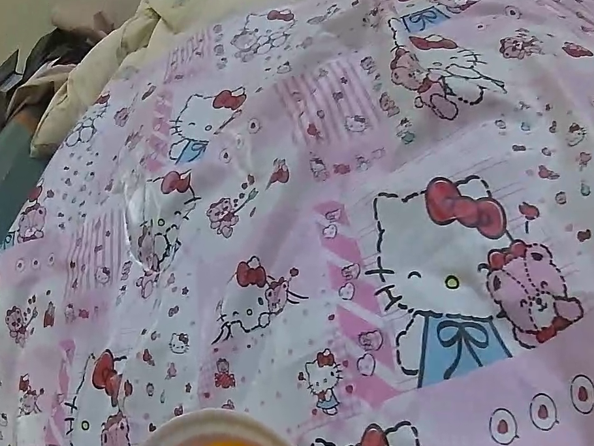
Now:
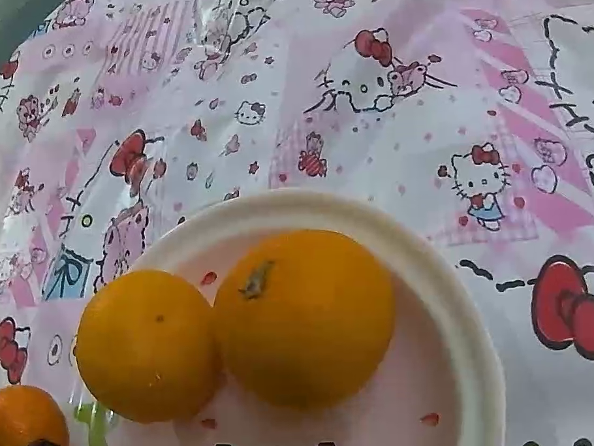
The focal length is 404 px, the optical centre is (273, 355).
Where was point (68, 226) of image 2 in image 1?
[72, 427]
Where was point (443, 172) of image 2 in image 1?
[301, 377]
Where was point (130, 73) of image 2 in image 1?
[89, 288]
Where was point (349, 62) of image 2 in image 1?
[236, 292]
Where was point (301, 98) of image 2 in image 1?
[209, 330]
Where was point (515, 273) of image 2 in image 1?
[349, 441]
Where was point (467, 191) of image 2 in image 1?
[315, 389]
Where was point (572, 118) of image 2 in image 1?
[389, 301]
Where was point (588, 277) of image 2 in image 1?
[389, 436]
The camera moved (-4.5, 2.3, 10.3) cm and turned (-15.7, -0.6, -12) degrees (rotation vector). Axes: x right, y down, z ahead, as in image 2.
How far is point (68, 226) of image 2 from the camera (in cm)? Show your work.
Match in image 1: (72, 427)
Lens distortion: too large to triangulate
Depth ≈ 25.1 cm
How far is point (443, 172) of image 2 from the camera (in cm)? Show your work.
Match in image 1: (301, 377)
Lens distortion: too large to triangulate
Depth ≈ 14.0 cm
